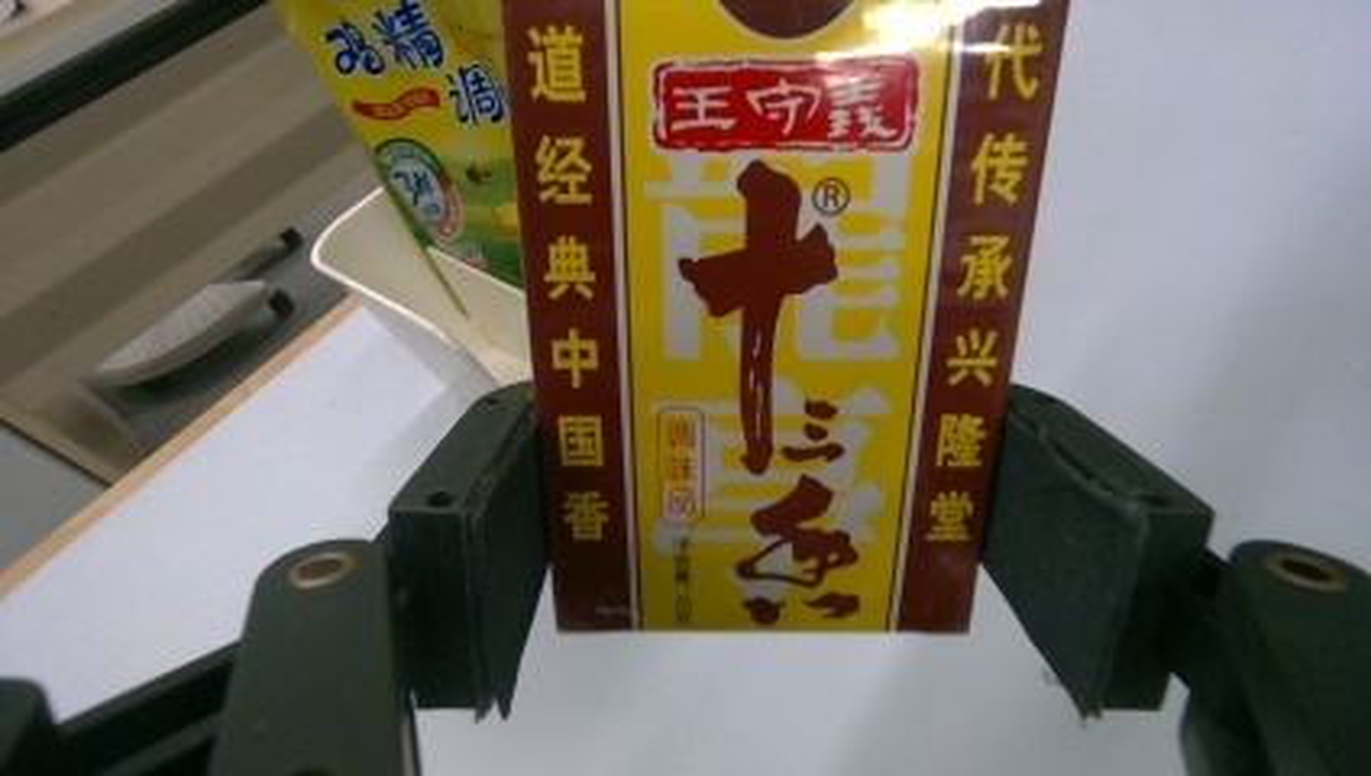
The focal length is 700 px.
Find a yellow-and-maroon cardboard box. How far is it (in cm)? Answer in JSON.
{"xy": [784, 153], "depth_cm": 7.3}
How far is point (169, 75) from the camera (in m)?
1.10
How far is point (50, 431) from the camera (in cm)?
111.5
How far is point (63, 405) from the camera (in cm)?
125.4
